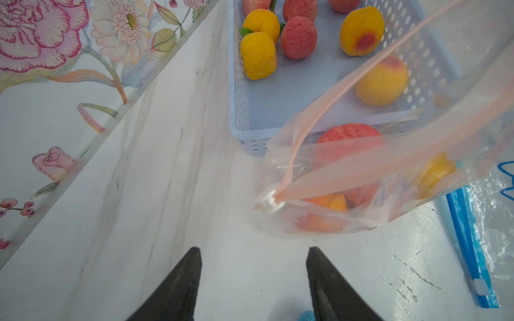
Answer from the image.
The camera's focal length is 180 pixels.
### relative position of the peach at (382, 84) wrt fingertips in gripper coords
Reply in plain English.
That's 17 cm right, 6 cm up and 18 cm forward.

### how far is the basket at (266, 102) off the gripper centerline, left or right? Reply in plain English.
Approximately 2 cm right.

### Give the vertical distance between the gripper's pointing direction and the basket in the hand-mounted camera view. Reply in plain English.
3 cm up in the tool frame.

### How far ahead of the fingertips, along the approach axis, is the basket? Reply in plain English.
24 cm forward.

